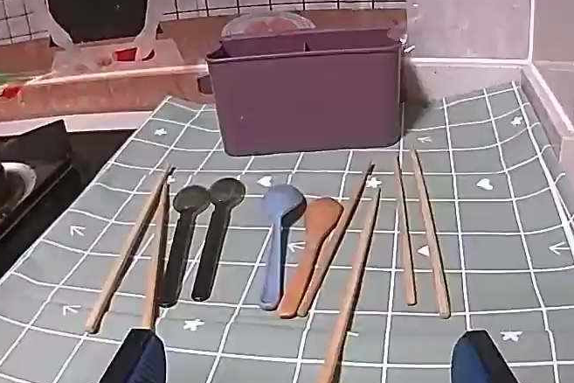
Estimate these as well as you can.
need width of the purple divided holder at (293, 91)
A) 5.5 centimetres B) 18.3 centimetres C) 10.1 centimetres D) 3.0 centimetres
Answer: B
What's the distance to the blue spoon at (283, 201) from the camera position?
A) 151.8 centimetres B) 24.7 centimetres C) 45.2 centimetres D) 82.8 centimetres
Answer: C
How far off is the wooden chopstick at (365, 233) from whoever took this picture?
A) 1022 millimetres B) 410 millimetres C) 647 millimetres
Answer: B
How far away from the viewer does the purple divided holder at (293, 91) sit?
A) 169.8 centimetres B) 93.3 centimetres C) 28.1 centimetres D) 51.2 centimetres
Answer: D
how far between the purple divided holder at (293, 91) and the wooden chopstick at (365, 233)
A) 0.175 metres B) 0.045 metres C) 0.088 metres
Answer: A
